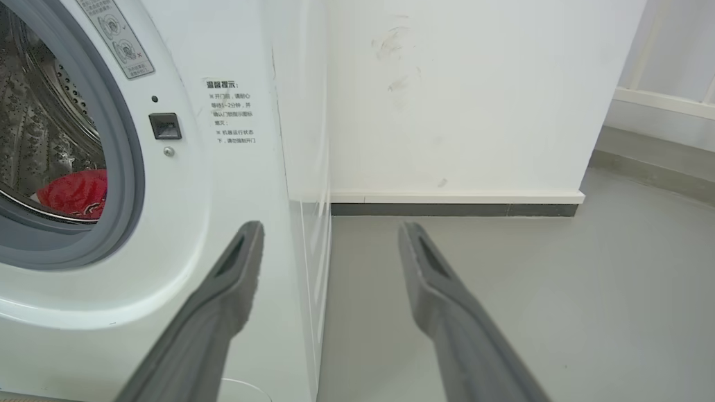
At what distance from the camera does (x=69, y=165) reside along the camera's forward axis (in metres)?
0.628

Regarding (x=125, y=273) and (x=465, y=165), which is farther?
(x=465, y=165)

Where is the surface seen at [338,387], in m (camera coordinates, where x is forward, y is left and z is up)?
(0.573, 0.032, -0.319)

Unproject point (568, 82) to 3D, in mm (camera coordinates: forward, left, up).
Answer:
(838, -485, 273)

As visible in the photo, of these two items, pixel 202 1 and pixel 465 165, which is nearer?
pixel 202 1

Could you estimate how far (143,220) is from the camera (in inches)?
12.80

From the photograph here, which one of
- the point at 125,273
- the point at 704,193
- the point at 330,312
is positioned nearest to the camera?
the point at 125,273

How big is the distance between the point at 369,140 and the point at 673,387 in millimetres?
758

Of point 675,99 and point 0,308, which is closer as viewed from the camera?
point 0,308

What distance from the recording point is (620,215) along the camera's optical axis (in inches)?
40.21

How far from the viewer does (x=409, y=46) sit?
798 mm

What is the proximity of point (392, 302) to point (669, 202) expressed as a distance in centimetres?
94.5

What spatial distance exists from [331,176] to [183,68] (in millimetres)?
735

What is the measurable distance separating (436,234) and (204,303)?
909 millimetres

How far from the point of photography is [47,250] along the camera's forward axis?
0.349 m

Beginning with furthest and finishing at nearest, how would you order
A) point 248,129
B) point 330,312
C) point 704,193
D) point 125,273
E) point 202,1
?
point 704,193
point 330,312
point 125,273
point 248,129
point 202,1

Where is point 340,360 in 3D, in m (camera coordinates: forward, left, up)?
(0.618, 0.032, -0.292)

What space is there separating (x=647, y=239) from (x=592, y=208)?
157 mm

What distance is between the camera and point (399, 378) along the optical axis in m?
0.593

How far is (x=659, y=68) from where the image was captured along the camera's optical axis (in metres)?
1.226

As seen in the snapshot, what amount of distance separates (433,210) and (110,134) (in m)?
0.856

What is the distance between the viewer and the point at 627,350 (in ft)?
2.098

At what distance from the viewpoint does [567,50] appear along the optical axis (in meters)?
0.803
